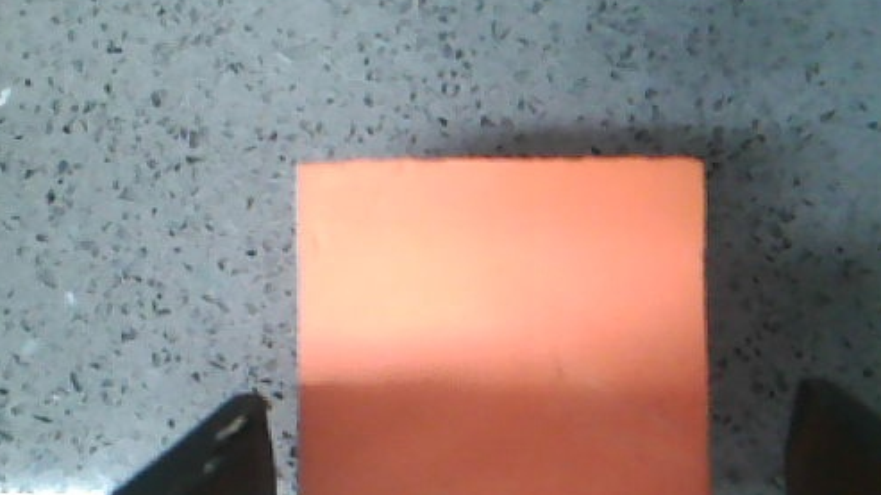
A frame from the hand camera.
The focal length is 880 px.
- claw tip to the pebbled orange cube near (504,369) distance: 1.4 centimetres
